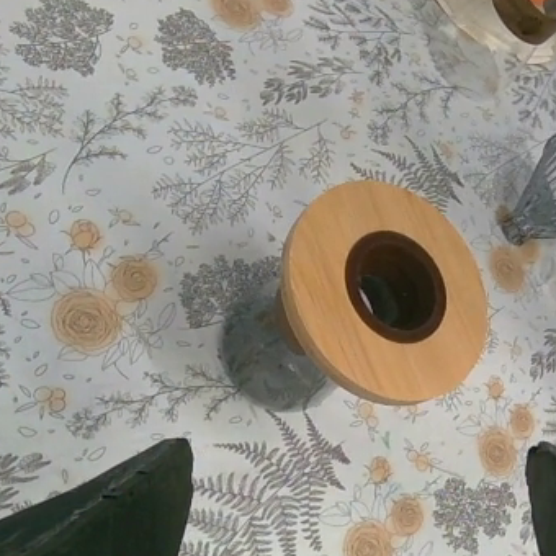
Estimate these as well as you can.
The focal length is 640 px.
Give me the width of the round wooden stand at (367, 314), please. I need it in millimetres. 109
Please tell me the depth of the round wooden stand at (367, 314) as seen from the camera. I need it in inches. 12.3
